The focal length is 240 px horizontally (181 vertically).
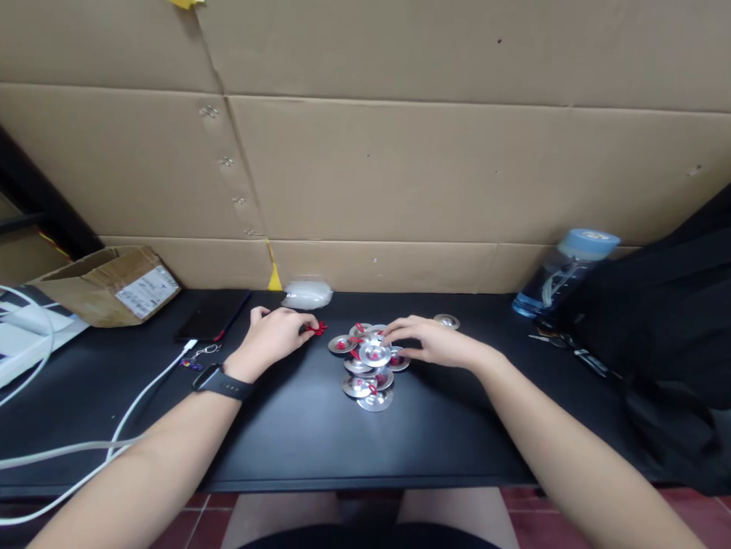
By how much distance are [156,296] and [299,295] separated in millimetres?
277

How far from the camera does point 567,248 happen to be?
40.8 cm

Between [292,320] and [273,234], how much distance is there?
0.227m

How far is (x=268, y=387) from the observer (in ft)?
1.191

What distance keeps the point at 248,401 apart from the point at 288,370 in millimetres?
71

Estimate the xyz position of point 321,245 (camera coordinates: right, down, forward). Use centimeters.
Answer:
(-8.9, -7.9, 48.4)

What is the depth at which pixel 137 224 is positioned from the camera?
0.413 metres

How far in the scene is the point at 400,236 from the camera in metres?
0.472

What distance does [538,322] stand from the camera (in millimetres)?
486

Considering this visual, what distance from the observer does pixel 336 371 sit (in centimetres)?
38.4

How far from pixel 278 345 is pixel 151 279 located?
1.134ft

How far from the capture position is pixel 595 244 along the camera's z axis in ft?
1.275

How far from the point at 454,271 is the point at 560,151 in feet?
1.030

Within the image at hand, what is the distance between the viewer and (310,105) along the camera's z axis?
1.003 feet

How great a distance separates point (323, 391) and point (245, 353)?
136 mm

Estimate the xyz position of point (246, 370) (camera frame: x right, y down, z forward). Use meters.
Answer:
(-0.150, 0.159, 0.304)

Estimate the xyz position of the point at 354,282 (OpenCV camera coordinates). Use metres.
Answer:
(-0.025, 0.022, 0.548)

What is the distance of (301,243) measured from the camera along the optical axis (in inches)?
18.92
